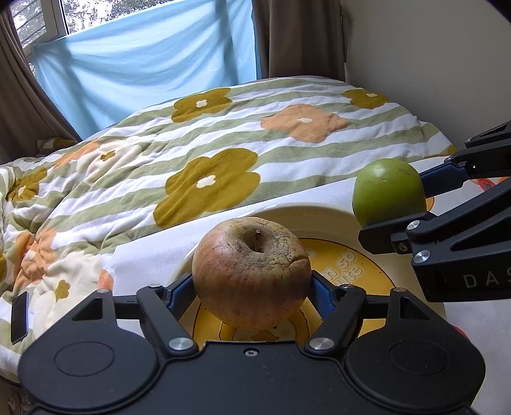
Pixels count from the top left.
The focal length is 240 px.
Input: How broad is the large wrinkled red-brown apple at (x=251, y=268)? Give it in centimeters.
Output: 6.5
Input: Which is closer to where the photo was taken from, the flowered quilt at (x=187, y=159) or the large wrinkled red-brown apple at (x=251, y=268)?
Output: large wrinkled red-brown apple
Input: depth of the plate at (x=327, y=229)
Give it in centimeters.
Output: 19.3
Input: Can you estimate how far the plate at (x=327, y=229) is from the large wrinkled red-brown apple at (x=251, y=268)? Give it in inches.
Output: 4.0
